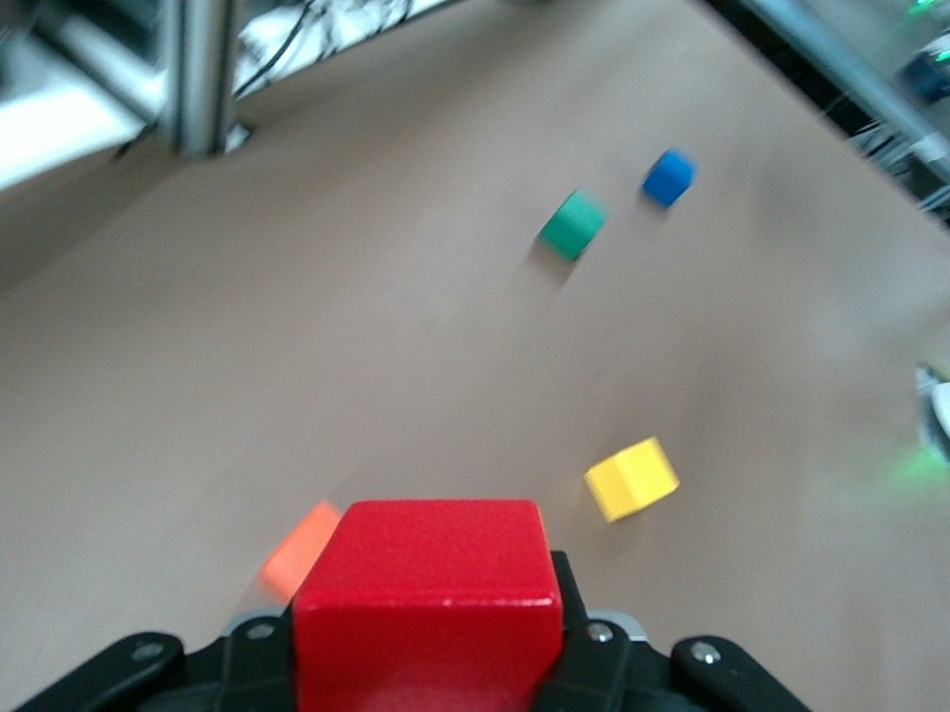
**Question:** Please report the distance between the lens and the blue block located at <671, 174>. (Unit: meters) Digits only.
**Answer:** 0.780

**Question:** How long is the yellow cube located at <634, 478> in actual size in meters? Digits only.
**Answer:** 0.074

**Question:** gripper aperture needed for the yellow cube located at <634, 478> in meters? Digits only.
**Answer:** 0.050

